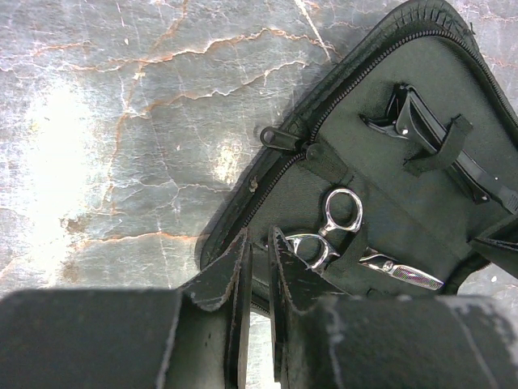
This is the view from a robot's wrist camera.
1. Tell me how much farther the gripper must advance to line up with the black strap at (461,127). Report lengths in m. Reply in plain English.
Approximately 0.073 metres.
2. Horizontally speaking, is the black strap at (461,127) right of the tool tip?
yes
3. What left-right shift would put the TCP in line with the black case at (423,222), in m? Reply in plain English.
0.121 metres right, more or less.
